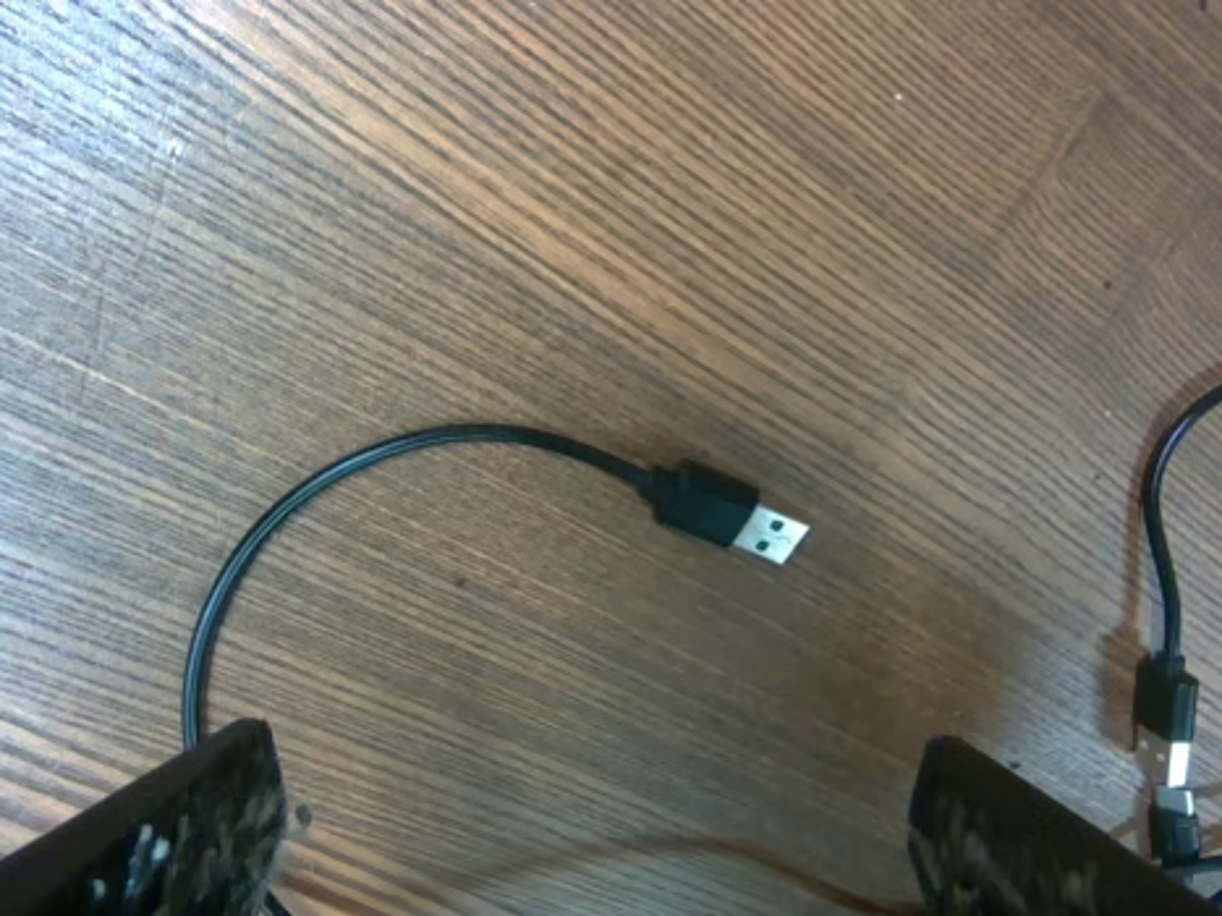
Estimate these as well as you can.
Input: How much is the width of the USB plug at pixel (702,501), in millimetres?
Output: 14 millimetres
